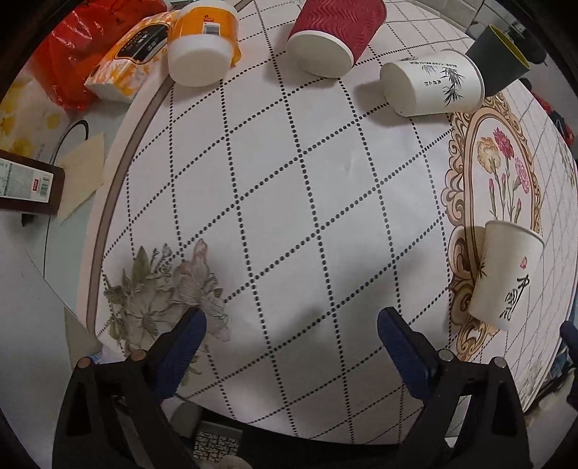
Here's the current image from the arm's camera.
10 centimeters — is point (117,175) closer than that to the camera? Return JSON.
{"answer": false}
36 centimeters — is the counter at (289,202) closer than that to the camera? Return JSON.
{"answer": true}
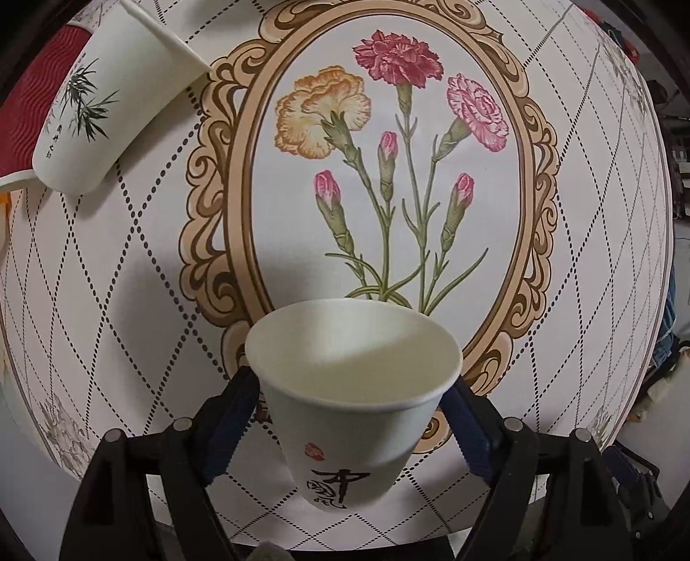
7 centimeters — is the flower-printed bench at (125,313) closer than that to the camera? Return JSON.
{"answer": false}
8.1 centimeters — is point (478,112) closer than that to the camera? Return JSON.
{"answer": false}
